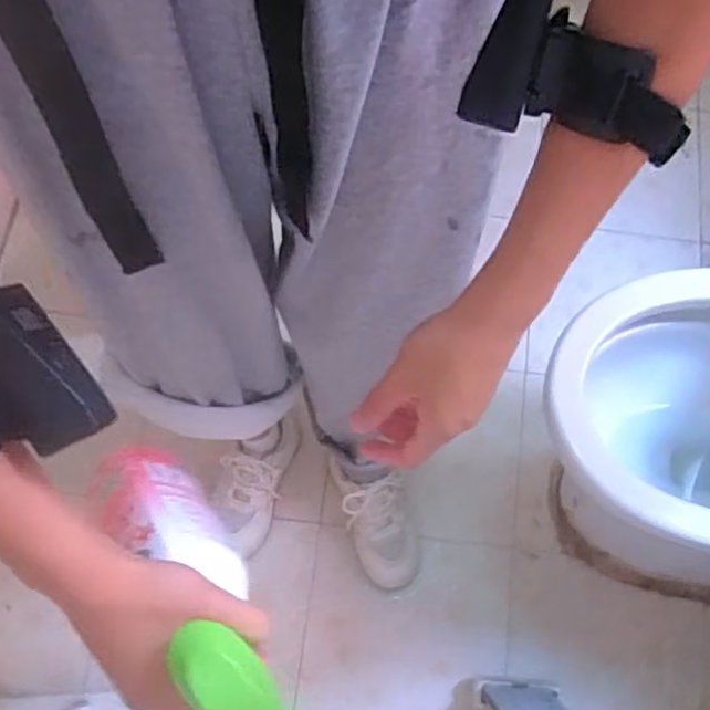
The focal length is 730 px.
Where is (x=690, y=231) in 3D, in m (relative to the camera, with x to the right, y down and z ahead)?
(0.619, -0.212, 1.369)

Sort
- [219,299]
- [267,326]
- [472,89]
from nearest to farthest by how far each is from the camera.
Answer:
1. [472,89]
2. [219,299]
3. [267,326]

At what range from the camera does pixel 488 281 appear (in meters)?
0.381

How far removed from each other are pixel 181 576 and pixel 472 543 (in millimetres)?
793

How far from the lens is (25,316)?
1.061 feet

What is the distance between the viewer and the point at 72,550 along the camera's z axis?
1.109 feet

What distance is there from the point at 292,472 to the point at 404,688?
14.36 inches

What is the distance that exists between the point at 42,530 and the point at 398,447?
0.694ft

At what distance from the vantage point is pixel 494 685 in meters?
0.943

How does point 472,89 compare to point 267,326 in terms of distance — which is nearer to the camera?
point 472,89

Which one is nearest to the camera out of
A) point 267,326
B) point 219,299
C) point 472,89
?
point 472,89

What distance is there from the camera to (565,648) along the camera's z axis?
39.11 inches

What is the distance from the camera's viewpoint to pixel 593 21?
0.355m

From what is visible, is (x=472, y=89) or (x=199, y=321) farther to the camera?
(x=199, y=321)

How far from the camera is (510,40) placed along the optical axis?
0.367 m

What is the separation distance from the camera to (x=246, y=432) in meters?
0.974

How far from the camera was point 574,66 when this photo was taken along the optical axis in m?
0.347

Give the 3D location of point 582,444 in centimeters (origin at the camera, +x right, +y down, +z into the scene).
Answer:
(24.7, 10.1, 77.4)

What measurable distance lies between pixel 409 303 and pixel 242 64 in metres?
0.273

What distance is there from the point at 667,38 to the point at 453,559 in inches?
34.03

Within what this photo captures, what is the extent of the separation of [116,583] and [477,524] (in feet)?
2.754

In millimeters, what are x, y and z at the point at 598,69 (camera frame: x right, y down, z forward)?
(106, -118, 337)
